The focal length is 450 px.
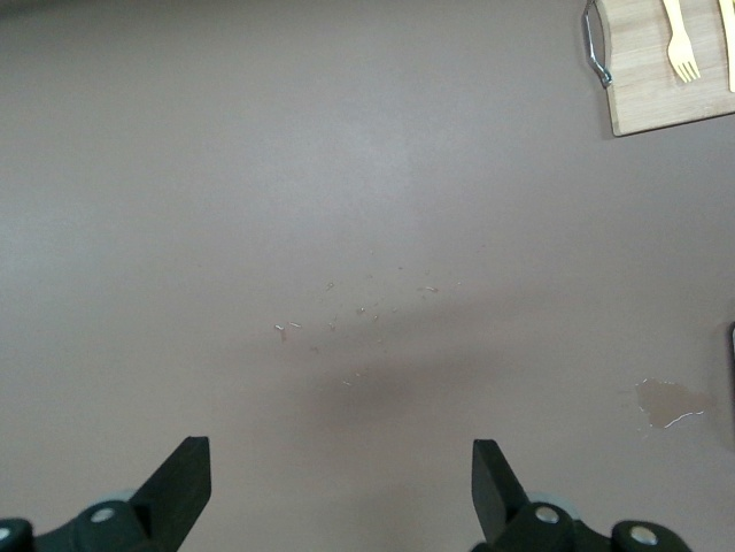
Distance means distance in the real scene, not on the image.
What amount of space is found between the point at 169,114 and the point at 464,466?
0.595 metres

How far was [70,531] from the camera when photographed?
10.1cm

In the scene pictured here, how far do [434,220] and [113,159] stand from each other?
0.415 meters

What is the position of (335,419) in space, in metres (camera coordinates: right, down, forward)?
(-0.047, 0.184, 0.593)

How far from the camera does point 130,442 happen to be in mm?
605

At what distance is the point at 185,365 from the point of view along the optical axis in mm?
590

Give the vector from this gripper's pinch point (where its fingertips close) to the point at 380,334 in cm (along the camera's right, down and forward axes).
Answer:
(2.3, 0.6, 41.4)

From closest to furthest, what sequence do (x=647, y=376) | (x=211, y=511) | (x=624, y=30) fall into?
(x=624, y=30) → (x=647, y=376) → (x=211, y=511)

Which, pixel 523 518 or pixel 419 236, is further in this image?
pixel 419 236

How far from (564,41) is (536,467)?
0.541 metres

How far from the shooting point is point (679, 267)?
559 mm

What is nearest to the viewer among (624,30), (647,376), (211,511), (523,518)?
(523,518)

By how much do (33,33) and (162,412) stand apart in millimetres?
503

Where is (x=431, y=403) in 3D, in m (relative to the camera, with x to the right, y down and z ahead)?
(0.079, 0.161, 0.587)

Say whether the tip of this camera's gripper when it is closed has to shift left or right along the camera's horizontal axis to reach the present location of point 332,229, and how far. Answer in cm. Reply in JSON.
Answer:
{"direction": "left", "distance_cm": 3.9}

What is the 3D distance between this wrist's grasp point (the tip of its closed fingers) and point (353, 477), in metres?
0.483

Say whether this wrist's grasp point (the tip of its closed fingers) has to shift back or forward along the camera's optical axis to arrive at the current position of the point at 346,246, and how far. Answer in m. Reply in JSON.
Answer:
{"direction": "forward", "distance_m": 0.402}

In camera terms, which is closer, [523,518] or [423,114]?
[523,518]

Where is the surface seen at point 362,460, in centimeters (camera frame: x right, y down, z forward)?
(-1.2, 24.2, 59.9)

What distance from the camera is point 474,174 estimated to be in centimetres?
55.2

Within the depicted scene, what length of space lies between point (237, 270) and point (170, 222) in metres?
0.105

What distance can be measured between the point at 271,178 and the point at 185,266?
0.160m

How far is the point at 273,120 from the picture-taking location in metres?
0.551

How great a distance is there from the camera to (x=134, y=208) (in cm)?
56.8

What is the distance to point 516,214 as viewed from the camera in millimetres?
557

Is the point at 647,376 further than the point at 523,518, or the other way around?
the point at 647,376

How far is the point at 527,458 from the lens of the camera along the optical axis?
0.592m
